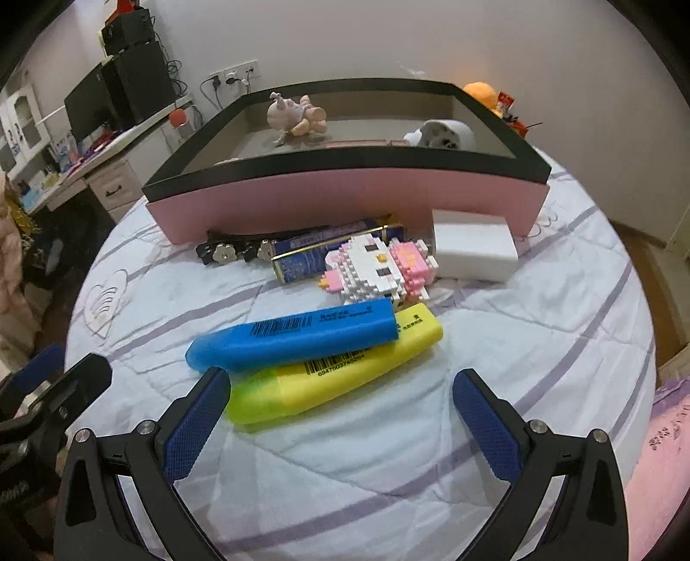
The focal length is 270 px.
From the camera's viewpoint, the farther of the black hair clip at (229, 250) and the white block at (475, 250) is the black hair clip.
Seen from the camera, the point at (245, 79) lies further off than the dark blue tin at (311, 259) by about 67.1 centimeters.
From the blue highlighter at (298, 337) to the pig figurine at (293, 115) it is 24.9 centimeters.
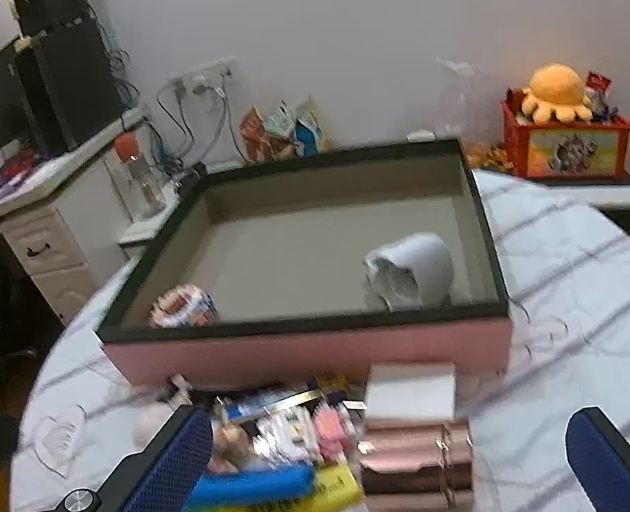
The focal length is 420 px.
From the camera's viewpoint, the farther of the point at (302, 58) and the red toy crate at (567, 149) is the point at (302, 58).
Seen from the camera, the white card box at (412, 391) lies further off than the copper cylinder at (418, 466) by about 5.6 centimeters.
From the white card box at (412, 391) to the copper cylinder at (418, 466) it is 6.0 centimeters.
